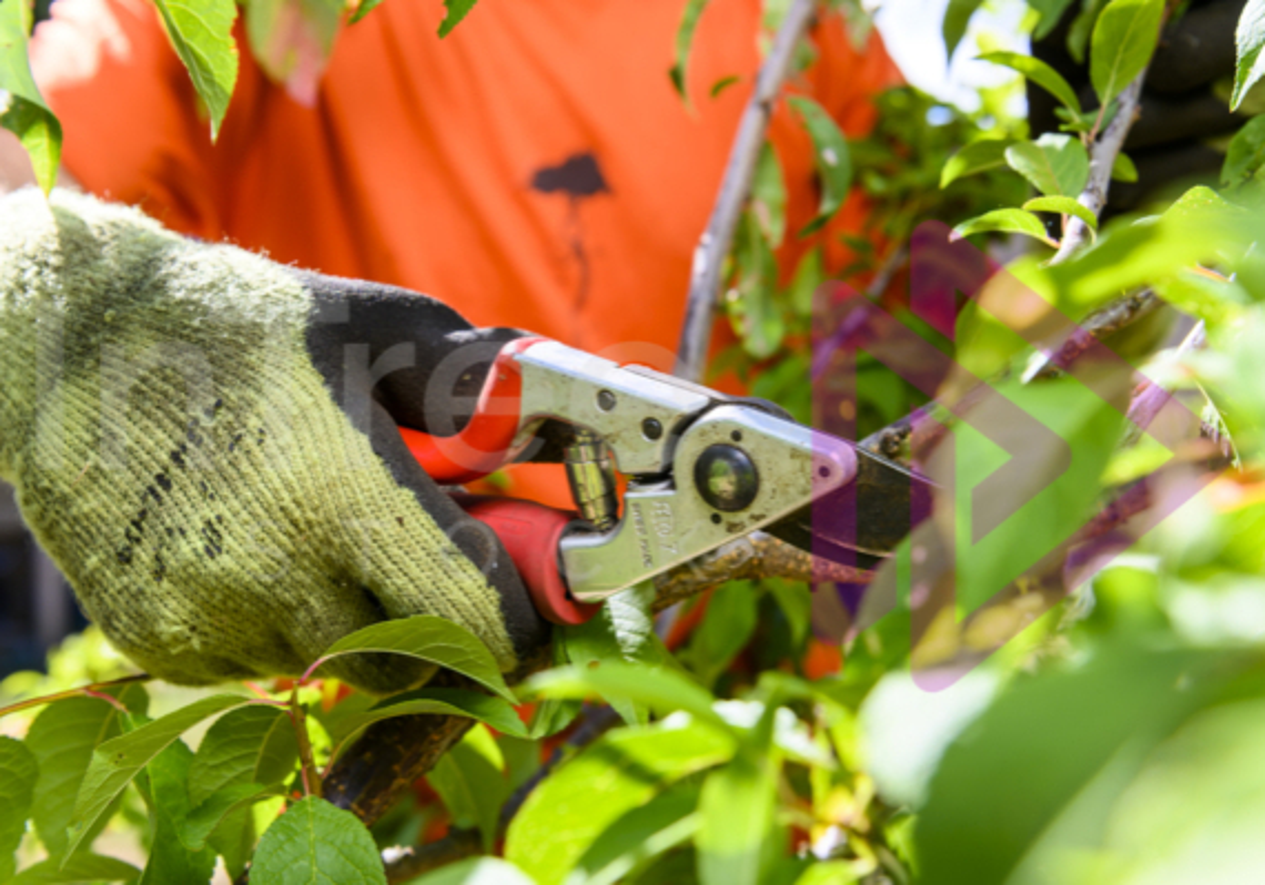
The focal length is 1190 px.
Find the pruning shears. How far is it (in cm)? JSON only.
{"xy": [662, 471], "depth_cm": 38.0}
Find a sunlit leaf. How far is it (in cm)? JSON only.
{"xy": [427, 648], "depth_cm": 34.6}
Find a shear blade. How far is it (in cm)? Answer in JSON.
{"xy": [859, 513], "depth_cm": 35.9}
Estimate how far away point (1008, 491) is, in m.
0.214
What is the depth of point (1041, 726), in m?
0.187
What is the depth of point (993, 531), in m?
0.213
